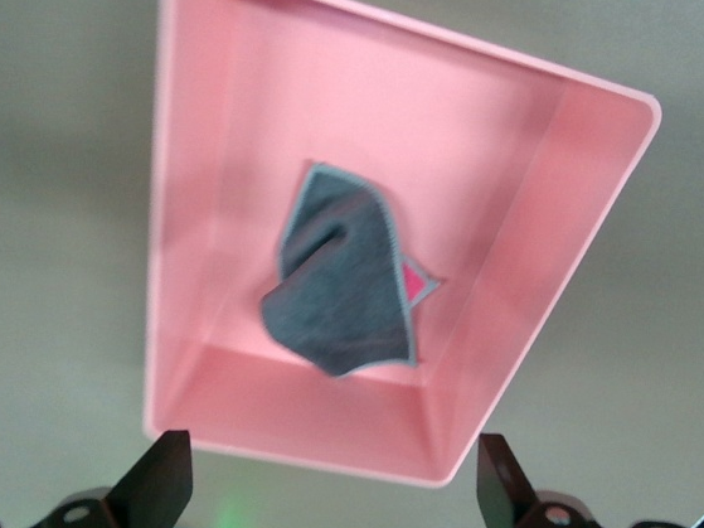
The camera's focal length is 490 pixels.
(1) how far away is the bin at (218, 151) from the camera in this shot
Give it in cm. No need to be exact.
Solution: 35 cm.
(2) Depth to the surface at (202, 339), please. Give it in cm. No need to be exact.
Solution: 44 cm.
(3) For this image, determine the depth of the surface at (168, 183). Give it in cm. No need to be exact.
Solution: 27 cm.
(4) Who is nearer to the camera, the surface at (72, 347) or the surface at (29, 194)?
Solution: The surface at (29, 194).
(5) Can you tell how far the surface at (412, 337) is from the camera in cm? No need to be exact.
Solution: 43 cm.
(6) Work out how far the surface at (334, 377) is from the bin at (218, 151). Give it in cm. No need to be exact.
Solution: 23 cm.
(7) How far do you reckon the surface at (72, 347) is from the surface at (29, 194) in cm? No need to be exact.
Solution: 15 cm.
